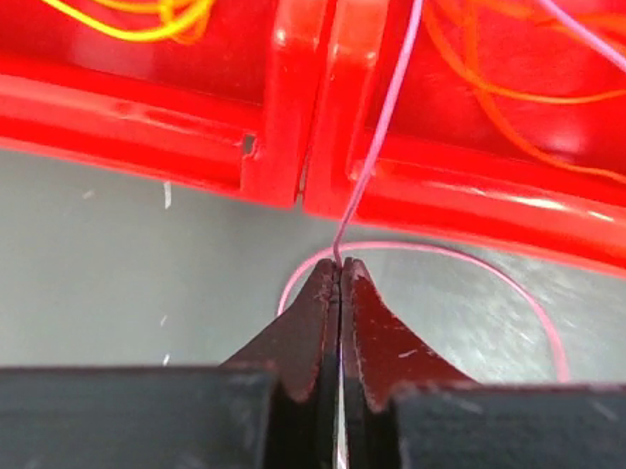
(1) Check whether the distance from the camera to pixel (361,281) exceeds 30 cm. Write 1 for yes and 0 for no.
Solution: 0
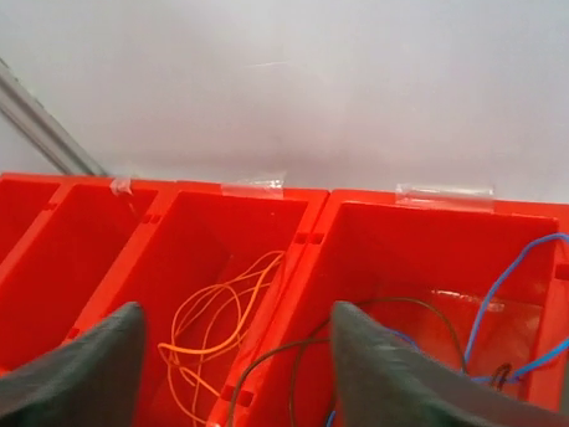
(2) Check whether the distance from the camera to pixel (298,411) exceeds 10 cm. Write 1 for yes and 0 for no.
Solution: 1
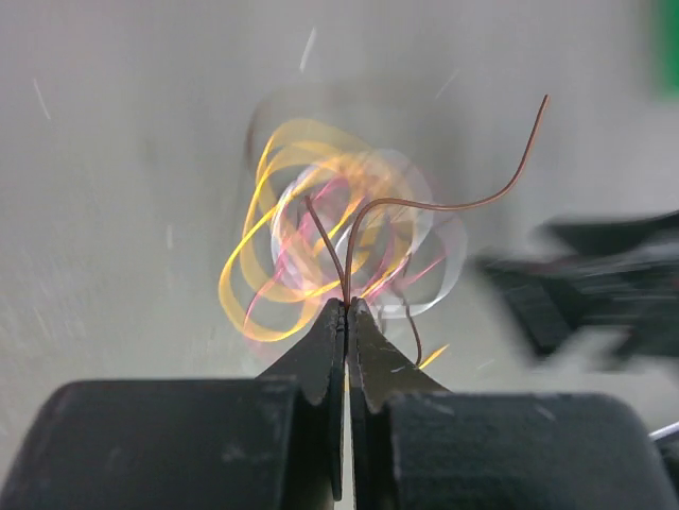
(3) Check whether the distance from the camera to pixel (230,162) exceeds 10 cm. Write 1 for yes and 0 for no.
Solution: 1
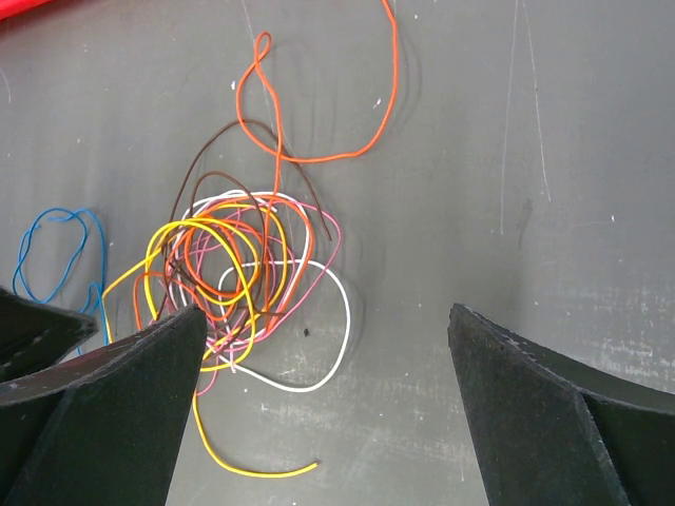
(4) Check whether the distance from the camera to pixel (567,343) exceeds 50 cm. Write 1 for yes and 0 for no.
Solution: 0
